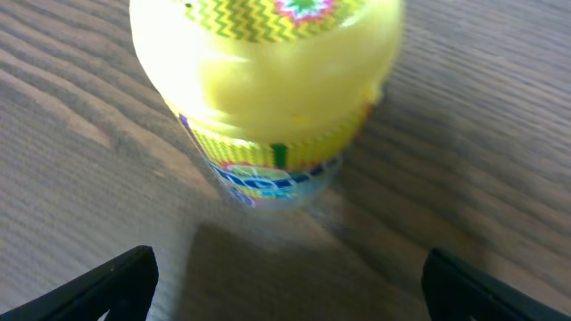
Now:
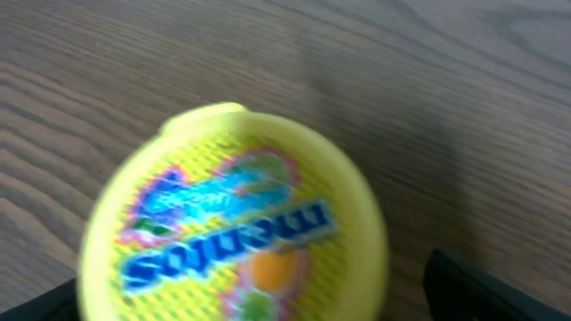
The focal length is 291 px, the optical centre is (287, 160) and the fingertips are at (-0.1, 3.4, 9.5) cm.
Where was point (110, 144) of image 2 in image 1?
[129, 39]
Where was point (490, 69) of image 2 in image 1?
out of view
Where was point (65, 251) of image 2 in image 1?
[91, 128]
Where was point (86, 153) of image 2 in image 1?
[106, 47]
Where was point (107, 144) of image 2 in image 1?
[127, 39]
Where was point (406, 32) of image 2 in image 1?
out of view
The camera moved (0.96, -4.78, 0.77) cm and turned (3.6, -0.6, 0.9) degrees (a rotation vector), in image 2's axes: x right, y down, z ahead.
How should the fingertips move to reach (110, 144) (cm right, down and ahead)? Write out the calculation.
In image 1: (129, 39)
Lens distortion: small
Without the rotation = (129, 39) rotated by (-3.6, 0.6, -0.9) degrees = (135, 63)
Disparity in y = 63 - 144 = -81 px
Pixels from centre = 63 - 160 = -97 px
Depth = (focal length * move down - pixels from centre * move ahead) / disparity = (291 * (-4.78) - (-97) * 0.77) / (-81) = (-1390.98 - (-74.69)) / (-81) = -1316.29 / (-81) = 16.3 cm
Right of the camera: about -10.1 cm
Down from the camera: about -0.9 cm
From the fingertips = (right, down, depth) - fingertips = (-10.1, -0.9, 16.3) - (-0.1, 3.4, 9.5) = (-10.0, -4.3, 6.8) cm
Between the fingers? no
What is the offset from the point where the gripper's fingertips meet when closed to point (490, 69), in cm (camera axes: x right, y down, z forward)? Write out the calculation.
In image 1: out of view, so can't triangulate
Depth by eye: about 18.6 cm
Right of the camera: about 13.1 cm
Down from the camera: about -5.9 cm
From the fingertips = (right, down, depth) - fingertips = (13.1, -5.9, 18.6) - (-0.1, 3.4, 9.5) = (13.2, -9.3, 9.1) cm
Between the fingers? no
